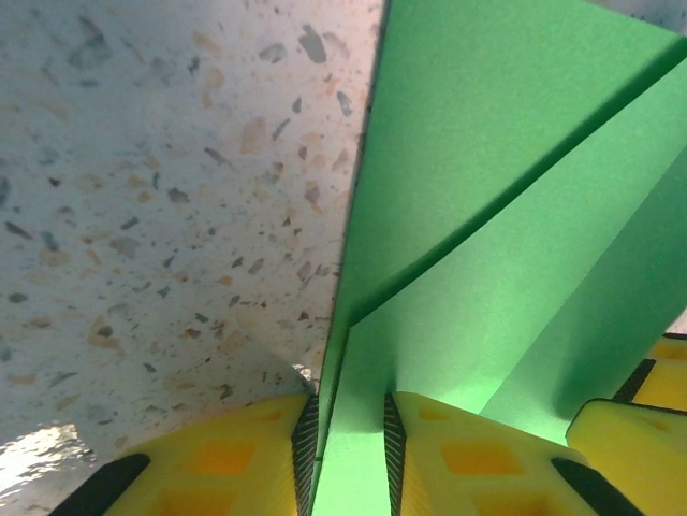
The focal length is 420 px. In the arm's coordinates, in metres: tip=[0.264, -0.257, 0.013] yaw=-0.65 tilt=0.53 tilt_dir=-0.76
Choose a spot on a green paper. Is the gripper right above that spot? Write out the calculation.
Green paper: pixel (449, 338)
Spot straight below the gripper: (348, 410)
Offset right in the image ≈ 0.023 m
Offset up in the image ≈ 0.015 m
Image right, in the arm's axes = (cos(yaw), sin(yaw)) = (cos(-0.65), sin(-0.65)) = (0.796, -0.605)
Image up, in the arm's axes = (-sin(yaw), cos(yaw)) = (0.605, 0.796)
Move = offset right * image right + offset up * image up = 0.023 * (0.796, -0.605) + 0.015 * (0.605, 0.796) = (0.027, -0.002) m
Target = tip + move = (0.264, -0.257) + (0.027, -0.002) = (0.291, -0.259) m
Distance to move = sqrt(0.027^2 + (-0.002)^2) = 0.027 m
Lined up (within 0.02 m)? 0.027 >= 0.02, so no
